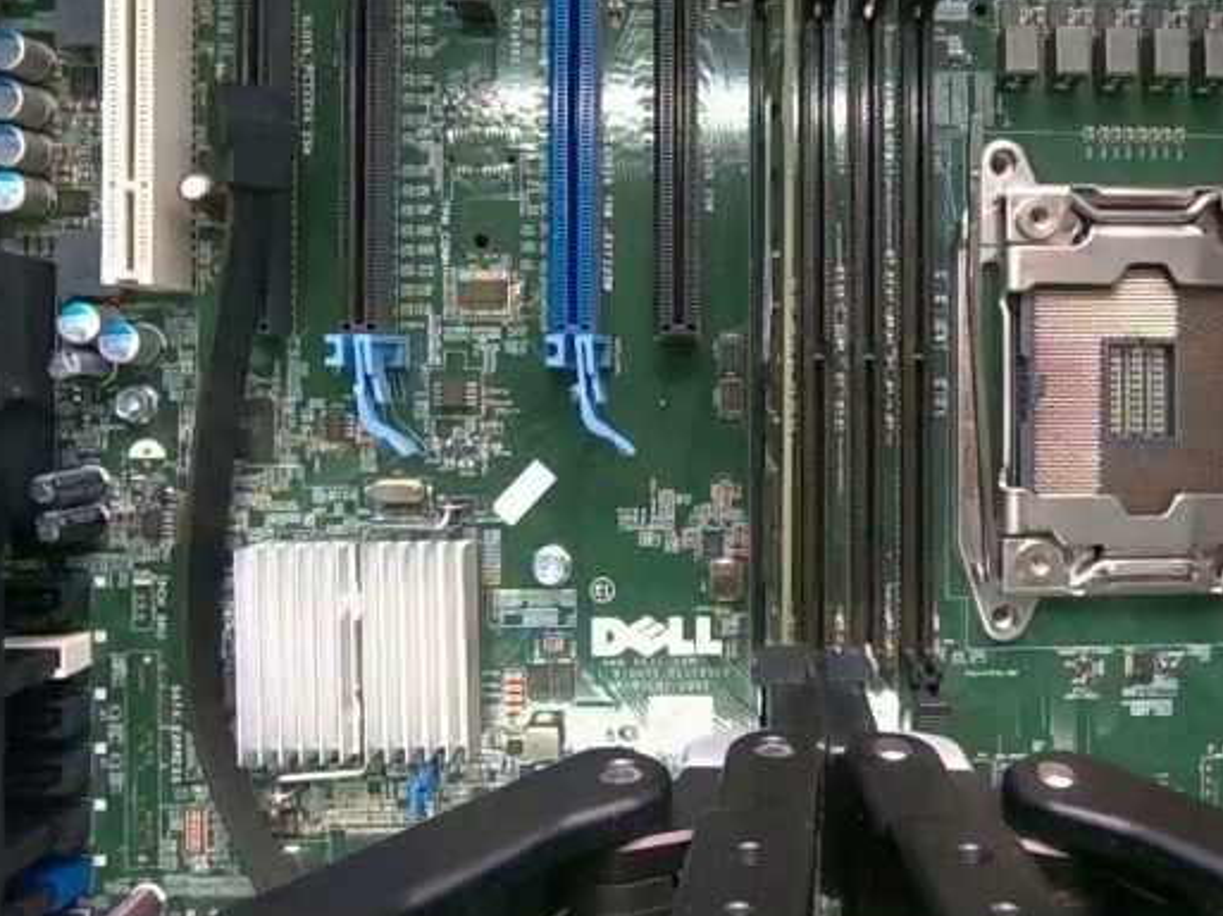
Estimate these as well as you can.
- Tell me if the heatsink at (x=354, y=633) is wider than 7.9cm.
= No.
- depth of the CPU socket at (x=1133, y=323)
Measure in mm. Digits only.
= 193
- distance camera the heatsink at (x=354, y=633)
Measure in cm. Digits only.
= 18
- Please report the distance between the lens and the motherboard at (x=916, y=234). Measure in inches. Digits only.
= 8
